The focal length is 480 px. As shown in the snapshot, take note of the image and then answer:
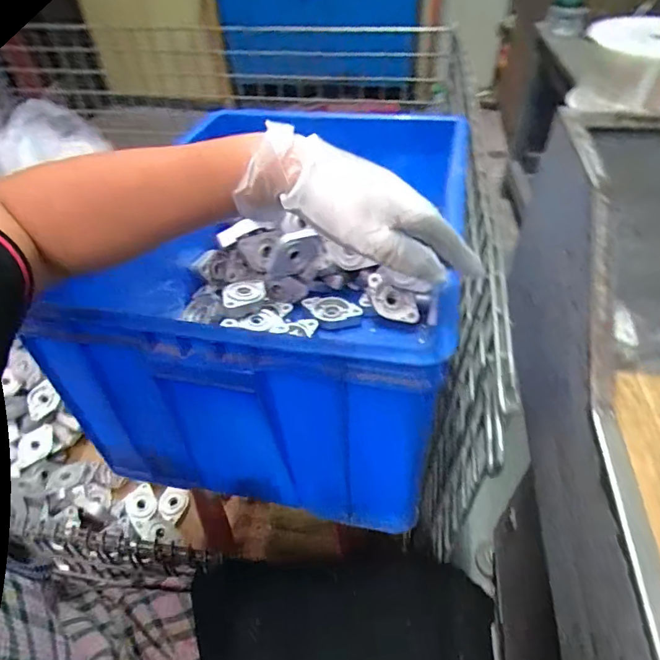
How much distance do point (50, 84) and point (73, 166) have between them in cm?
115.8

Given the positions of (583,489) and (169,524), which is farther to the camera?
(169,524)

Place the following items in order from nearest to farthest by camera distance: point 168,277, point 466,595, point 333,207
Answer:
point 333,207 < point 466,595 < point 168,277

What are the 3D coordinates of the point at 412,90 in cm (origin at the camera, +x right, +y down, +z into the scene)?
(20.2, -58.7, 116.9)

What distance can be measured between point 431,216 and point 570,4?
1.868 metres

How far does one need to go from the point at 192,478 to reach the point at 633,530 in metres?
0.465

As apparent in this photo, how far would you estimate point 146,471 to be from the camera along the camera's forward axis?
1.969ft

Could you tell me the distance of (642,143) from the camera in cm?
52.7

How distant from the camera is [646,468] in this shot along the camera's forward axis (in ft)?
1.151

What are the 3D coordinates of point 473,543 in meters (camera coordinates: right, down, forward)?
(0.333, 0.496, 1.110)

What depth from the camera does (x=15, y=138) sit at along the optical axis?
1178 mm

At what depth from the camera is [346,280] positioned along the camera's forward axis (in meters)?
0.851

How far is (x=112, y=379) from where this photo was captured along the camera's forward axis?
1.559 feet

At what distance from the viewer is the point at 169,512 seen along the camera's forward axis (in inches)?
41.83

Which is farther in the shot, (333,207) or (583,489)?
(583,489)

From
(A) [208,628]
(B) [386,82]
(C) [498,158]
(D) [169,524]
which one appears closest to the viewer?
(A) [208,628]

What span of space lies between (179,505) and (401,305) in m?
0.688

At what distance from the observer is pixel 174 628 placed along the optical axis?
441 millimetres

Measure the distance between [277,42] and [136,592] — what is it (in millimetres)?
1090

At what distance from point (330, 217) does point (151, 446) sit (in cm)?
38.3

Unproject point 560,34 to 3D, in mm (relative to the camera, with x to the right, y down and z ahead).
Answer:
(871, -1119, 1809)

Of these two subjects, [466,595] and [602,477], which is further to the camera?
[466,595]

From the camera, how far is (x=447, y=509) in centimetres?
47.5
